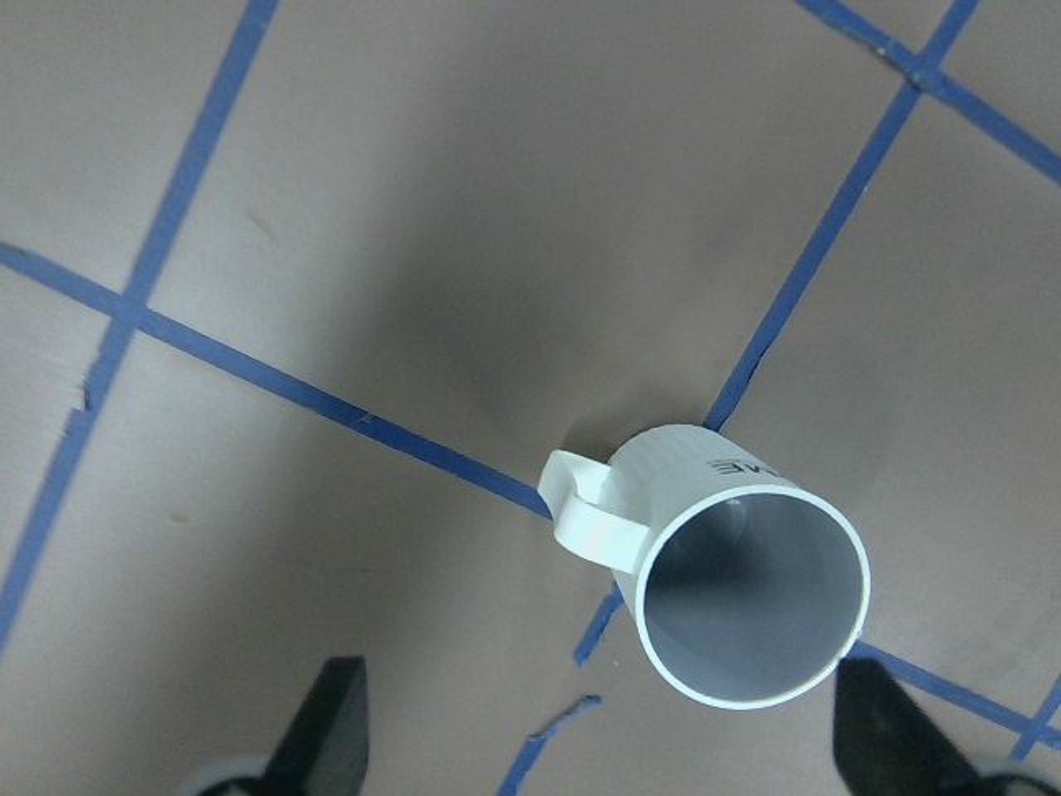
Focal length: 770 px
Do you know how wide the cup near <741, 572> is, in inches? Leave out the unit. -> 2.7
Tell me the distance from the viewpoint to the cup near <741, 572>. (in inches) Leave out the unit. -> 13.0
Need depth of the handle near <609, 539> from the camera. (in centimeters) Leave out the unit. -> 26.4
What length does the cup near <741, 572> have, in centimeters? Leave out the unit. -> 12.0
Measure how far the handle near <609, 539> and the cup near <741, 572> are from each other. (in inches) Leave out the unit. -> 3.8
